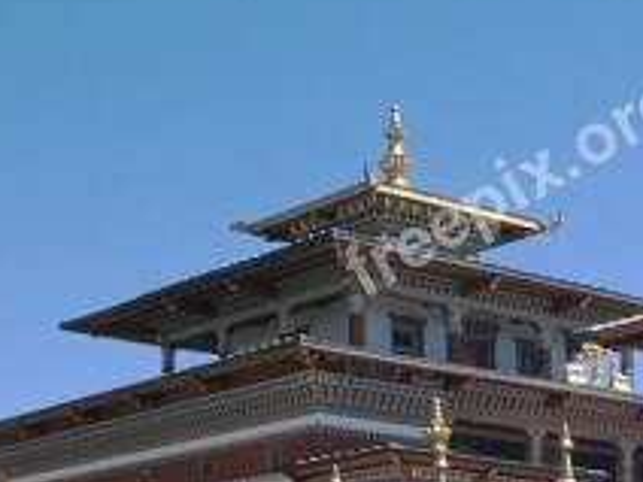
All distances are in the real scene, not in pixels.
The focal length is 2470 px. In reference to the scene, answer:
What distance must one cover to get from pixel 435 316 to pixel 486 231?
4245 mm

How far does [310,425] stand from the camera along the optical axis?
5577cm

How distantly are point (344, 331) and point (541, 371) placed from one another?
21.9 ft

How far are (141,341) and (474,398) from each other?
15.2 metres

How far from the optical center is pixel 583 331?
6572 cm

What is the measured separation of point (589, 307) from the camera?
66.4 meters

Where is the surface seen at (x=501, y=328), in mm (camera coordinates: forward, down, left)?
(65467, 2339, -4783)

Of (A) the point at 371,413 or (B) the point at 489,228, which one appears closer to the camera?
(A) the point at 371,413

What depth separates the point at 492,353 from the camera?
214 feet

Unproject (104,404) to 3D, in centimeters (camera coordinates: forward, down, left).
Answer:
(6217, 408, 535)

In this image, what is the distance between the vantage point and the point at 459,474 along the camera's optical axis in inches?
2013

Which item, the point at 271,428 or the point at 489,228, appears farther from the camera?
the point at 489,228

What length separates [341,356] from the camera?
5579cm

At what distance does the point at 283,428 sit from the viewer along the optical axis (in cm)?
5653

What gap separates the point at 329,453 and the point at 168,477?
5762mm

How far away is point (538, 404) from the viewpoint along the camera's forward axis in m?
60.5

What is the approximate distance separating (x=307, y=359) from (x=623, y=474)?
1005 cm

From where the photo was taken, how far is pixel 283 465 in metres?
56.4

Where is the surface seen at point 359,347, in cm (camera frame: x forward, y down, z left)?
(6149, 264, -94)

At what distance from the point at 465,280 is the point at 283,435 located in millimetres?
9256
